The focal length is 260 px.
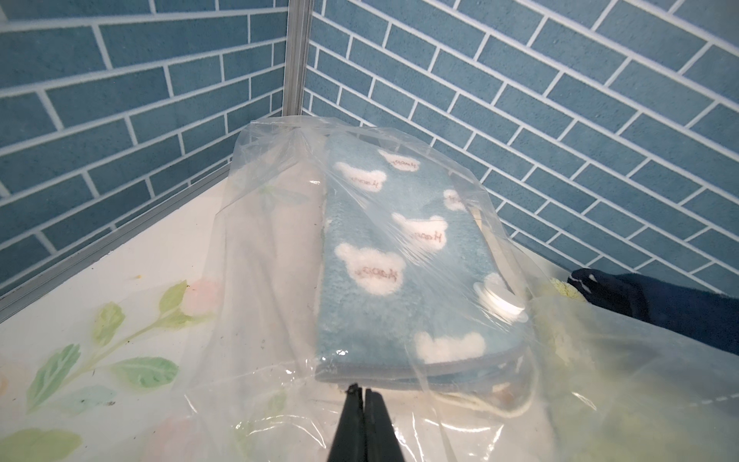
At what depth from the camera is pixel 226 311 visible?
0.929ft

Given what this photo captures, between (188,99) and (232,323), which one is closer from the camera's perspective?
(232,323)

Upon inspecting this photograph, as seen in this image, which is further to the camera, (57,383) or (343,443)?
(57,383)

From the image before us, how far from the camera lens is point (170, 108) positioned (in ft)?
1.102

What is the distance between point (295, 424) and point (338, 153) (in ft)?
1.005

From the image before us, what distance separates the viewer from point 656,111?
14.43 inches

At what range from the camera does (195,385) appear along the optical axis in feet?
0.775

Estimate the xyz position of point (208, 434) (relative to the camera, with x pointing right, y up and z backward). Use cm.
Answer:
(-12.9, -14.8, -21.9)

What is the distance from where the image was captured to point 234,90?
419mm

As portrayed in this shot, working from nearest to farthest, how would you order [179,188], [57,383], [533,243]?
[57,383] → [179,188] → [533,243]

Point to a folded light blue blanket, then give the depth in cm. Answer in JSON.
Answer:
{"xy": [400, 256], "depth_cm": 27.3}

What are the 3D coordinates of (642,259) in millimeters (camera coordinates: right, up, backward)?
(527, -20, -483)

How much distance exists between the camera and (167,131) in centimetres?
34.7

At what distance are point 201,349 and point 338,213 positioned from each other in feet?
0.613

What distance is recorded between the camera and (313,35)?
1.582 feet

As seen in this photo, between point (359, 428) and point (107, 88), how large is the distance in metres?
0.382

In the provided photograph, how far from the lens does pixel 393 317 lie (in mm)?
229

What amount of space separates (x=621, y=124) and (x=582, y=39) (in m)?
0.133
